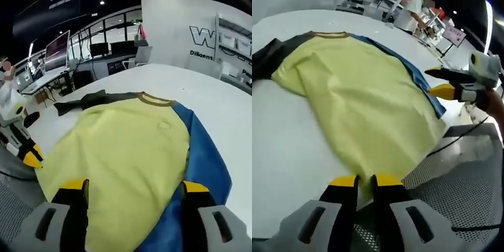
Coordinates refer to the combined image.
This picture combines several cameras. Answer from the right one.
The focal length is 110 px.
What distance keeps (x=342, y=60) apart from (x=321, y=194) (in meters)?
0.242

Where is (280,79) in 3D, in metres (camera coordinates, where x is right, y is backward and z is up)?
(-0.151, -0.114, 0.075)

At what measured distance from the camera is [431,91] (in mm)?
175

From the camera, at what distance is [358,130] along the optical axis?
0.148m

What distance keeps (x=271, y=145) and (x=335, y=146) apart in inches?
3.34

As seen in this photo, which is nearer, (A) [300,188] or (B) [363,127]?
(A) [300,188]

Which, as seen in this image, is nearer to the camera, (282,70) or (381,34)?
(282,70)

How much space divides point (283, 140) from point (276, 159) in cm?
2.6

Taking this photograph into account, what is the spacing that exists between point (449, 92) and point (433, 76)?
0.123 m

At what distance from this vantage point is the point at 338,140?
5.06 inches

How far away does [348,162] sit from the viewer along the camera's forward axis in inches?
4.91

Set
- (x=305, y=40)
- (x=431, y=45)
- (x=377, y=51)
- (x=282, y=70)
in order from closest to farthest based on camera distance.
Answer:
(x=282, y=70)
(x=305, y=40)
(x=377, y=51)
(x=431, y=45)

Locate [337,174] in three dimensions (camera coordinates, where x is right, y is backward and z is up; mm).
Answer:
(-46, -113, -56)

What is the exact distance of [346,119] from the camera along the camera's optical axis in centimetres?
14.5

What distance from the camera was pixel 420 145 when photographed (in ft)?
0.646

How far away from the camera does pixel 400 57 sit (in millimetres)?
338

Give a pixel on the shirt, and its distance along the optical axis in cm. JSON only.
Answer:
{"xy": [362, 99], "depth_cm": 17.5}

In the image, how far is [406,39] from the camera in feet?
2.255
